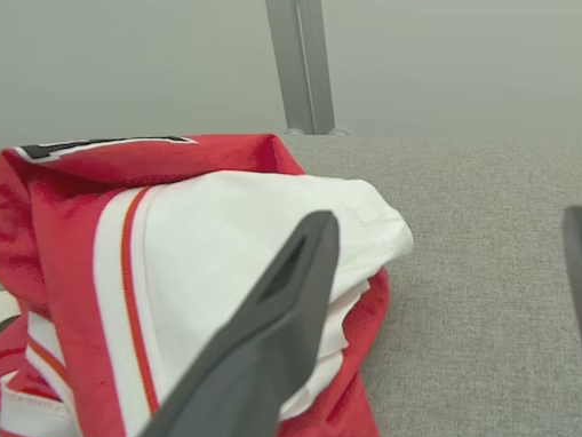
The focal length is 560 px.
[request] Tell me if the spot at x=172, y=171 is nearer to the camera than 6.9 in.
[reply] no
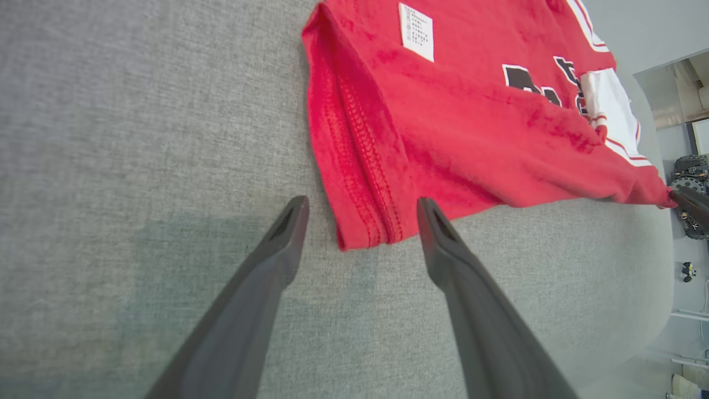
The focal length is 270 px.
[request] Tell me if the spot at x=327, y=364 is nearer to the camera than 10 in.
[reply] yes
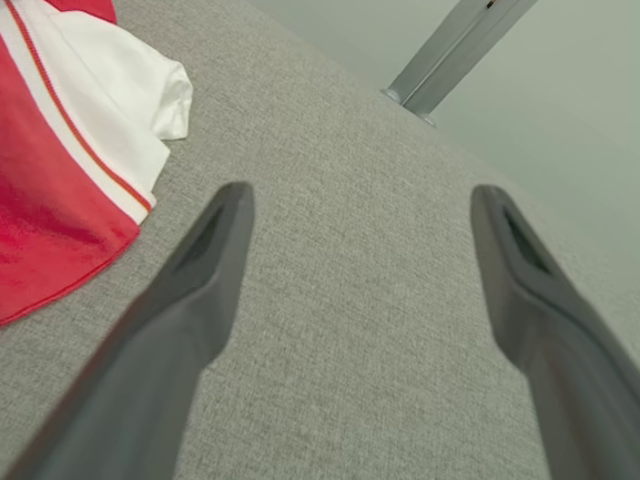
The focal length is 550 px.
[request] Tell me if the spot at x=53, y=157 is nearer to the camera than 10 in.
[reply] yes
